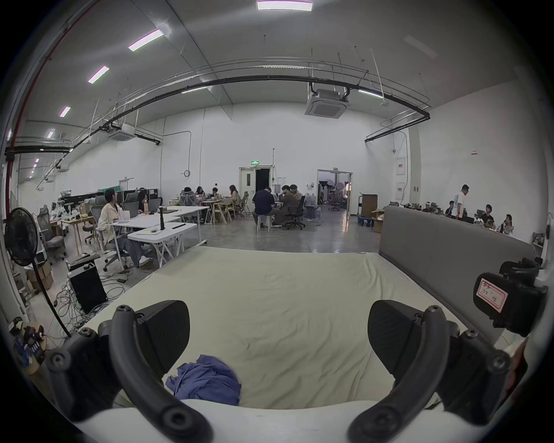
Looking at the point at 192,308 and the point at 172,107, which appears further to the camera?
the point at 172,107

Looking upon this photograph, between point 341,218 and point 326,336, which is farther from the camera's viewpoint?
point 341,218

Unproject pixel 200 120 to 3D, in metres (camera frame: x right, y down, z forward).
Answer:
(-3.867, -5.067, 6.642)

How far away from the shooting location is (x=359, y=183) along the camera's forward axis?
7035 mm

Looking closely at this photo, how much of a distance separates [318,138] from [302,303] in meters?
7.482

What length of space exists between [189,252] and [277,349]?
50.20 inches

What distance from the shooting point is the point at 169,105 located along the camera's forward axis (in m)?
5.397

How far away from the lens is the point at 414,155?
536.0 centimetres

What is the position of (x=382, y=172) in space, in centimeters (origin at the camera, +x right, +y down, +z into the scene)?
(517.4, -247.1, 682.0)

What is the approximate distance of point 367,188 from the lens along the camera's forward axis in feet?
23.126

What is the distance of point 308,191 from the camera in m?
7.203

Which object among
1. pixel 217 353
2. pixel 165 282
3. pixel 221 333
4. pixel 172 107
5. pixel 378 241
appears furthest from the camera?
pixel 172 107

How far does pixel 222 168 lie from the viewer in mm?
7099

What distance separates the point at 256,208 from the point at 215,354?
3761mm

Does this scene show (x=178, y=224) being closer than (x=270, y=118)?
Yes

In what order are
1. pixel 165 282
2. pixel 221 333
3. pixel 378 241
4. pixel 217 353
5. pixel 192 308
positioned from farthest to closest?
pixel 378 241, pixel 165 282, pixel 192 308, pixel 221 333, pixel 217 353

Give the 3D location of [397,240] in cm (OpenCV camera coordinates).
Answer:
(106.9, 16.7, 121.0)

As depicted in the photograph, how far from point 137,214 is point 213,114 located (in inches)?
279.63

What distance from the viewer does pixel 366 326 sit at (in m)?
0.608

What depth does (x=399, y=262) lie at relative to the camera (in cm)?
114.6

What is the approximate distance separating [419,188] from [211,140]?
10.066m

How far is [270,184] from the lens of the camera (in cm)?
718.4

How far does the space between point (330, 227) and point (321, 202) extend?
9.541 feet
